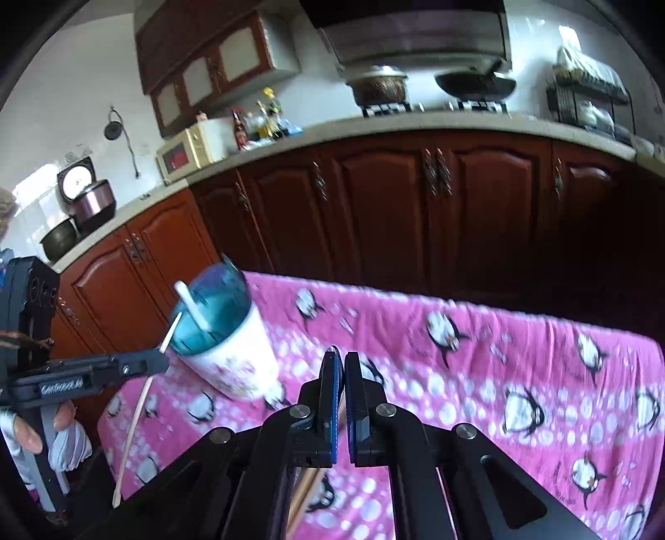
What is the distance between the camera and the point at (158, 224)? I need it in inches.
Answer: 39.5in or so.
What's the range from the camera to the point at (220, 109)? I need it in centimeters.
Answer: It's about 127.5cm away.
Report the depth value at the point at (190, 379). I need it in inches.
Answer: 13.6in or so.
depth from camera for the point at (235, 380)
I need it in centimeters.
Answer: Maybe 26.9cm.
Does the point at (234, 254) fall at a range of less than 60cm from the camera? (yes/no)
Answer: No.
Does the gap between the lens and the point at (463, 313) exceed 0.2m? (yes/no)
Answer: Yes.
